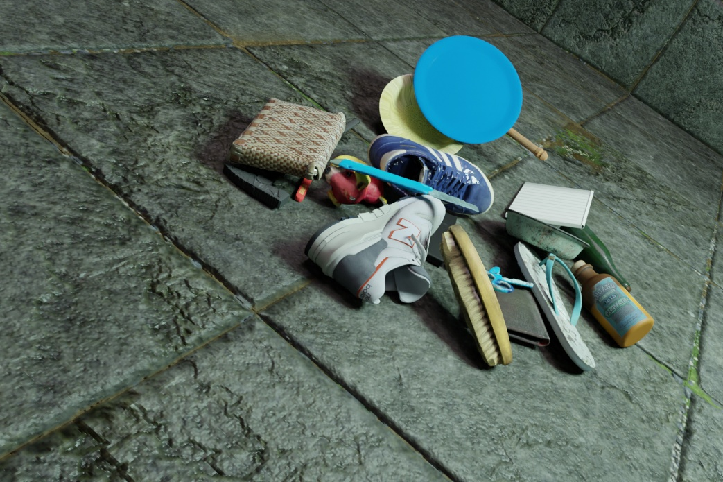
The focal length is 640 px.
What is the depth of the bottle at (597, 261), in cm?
117.0
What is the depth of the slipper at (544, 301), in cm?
96.4
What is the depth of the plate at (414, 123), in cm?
123.7
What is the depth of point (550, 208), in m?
1.24
